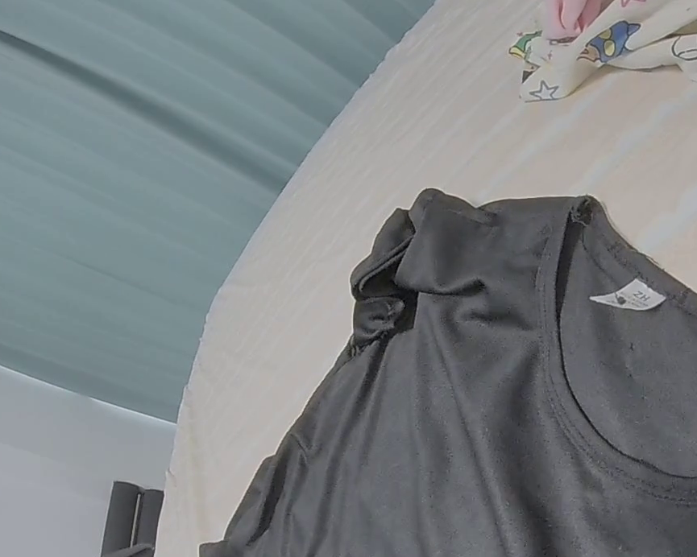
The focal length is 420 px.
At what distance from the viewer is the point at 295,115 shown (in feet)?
5.126

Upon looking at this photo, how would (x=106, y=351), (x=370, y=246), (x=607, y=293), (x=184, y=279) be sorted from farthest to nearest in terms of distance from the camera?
(x=106, y=351) → (x=184, y=279) → (x=370, y=246) → (x=607, y=293)

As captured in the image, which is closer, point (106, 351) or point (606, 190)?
point (606, 190)

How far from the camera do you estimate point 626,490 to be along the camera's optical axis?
12.5 cm

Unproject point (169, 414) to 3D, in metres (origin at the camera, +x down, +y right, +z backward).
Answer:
(0.800, -1.182, -2.609)

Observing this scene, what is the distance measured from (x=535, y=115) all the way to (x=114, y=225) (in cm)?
188.6

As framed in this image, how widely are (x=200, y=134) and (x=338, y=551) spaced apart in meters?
1.596

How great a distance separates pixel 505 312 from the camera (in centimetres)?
23.3

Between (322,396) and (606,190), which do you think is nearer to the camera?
(606,190)

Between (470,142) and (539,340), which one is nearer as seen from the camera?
(539,340)

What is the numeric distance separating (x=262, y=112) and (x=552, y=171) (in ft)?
4.768

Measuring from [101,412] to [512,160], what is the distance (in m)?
2.783

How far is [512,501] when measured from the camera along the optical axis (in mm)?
163

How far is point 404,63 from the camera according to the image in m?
0.875

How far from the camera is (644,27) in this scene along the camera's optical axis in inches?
8.81

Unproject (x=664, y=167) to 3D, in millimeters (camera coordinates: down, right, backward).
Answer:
(-74, 167, -193)

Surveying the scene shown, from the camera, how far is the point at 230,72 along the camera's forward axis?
4.814 feet

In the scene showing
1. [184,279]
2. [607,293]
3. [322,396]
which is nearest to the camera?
[607,293]

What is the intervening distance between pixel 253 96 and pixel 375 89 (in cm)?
70.9

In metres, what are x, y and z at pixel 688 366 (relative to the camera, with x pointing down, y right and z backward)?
(0.029, 0.136, -0.130)

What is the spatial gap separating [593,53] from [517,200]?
132 millimetres

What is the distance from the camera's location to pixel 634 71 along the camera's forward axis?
0.256 meters

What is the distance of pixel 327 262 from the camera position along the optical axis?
0.600 m
